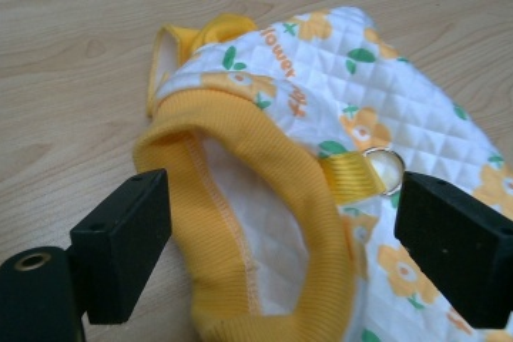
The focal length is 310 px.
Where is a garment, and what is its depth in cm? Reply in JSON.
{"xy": [292, 94], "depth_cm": 12.8}
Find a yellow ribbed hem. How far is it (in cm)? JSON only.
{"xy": [213, 113], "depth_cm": 11.5}
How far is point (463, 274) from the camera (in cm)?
6.9
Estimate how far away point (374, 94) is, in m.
0.15
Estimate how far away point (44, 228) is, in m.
0.13
